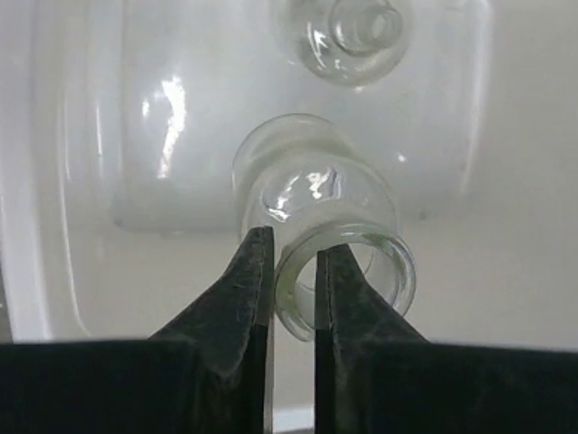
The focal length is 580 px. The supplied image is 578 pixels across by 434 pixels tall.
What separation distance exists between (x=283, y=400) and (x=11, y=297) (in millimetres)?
126

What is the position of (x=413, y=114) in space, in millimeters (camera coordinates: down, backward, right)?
(-77, -428, 92)

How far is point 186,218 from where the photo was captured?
407 millimetres

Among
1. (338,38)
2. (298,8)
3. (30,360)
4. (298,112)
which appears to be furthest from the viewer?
(298,112)

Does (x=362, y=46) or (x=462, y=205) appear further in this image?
(x=462, y=205)

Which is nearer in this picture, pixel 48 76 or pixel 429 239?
pixel 48 76

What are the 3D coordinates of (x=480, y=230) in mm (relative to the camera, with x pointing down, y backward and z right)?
(10, -444, 146)

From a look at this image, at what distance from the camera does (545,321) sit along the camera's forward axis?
34.4cm

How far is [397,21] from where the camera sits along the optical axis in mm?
324

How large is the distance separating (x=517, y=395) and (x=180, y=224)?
38.4cm

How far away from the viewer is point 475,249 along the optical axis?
0.43 meters

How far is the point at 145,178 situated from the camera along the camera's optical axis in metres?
0.39

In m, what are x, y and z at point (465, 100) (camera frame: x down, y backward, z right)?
(-0.089, -0.438, 0.135)

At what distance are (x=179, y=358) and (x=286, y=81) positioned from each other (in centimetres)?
36.8

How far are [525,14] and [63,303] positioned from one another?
34.2cm

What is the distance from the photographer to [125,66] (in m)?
0.36

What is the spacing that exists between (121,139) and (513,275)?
27.3cm

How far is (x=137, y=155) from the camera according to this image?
38.3 centimetres

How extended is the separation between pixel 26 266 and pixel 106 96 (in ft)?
0.60

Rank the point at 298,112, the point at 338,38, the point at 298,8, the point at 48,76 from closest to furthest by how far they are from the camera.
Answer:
the point at 48,76, the point at 338,38, the point at 298,8, the point at 298,112

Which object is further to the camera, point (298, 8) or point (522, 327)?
point (298, 8)

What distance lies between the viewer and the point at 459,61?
0.42 meters

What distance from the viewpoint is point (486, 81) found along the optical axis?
43.5 cm
